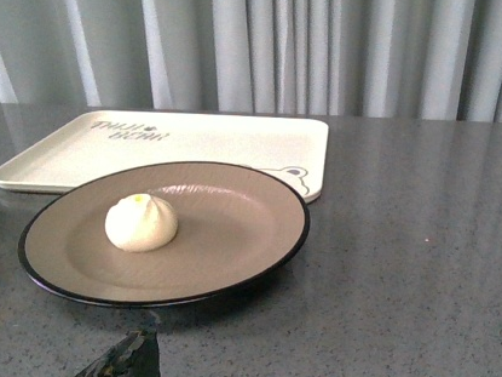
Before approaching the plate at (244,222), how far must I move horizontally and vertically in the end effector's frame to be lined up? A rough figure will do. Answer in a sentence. It's 63 millimeters left and 135 millimeters down.
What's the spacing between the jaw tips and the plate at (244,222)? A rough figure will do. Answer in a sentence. The gap is 336 millimeters.
